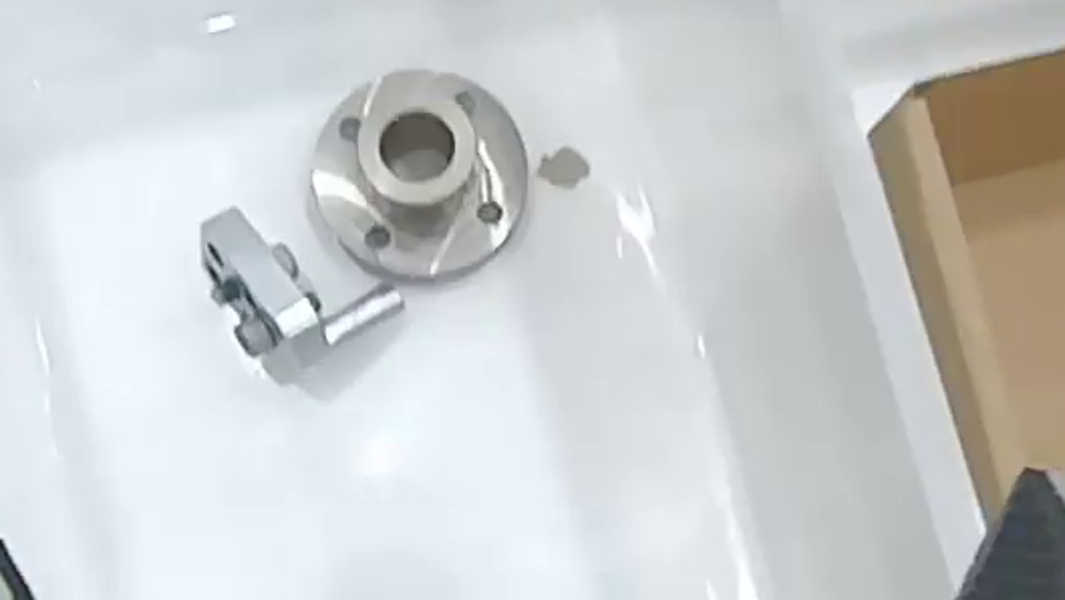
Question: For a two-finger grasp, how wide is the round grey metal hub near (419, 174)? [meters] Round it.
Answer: My estimate is 0.06 m.

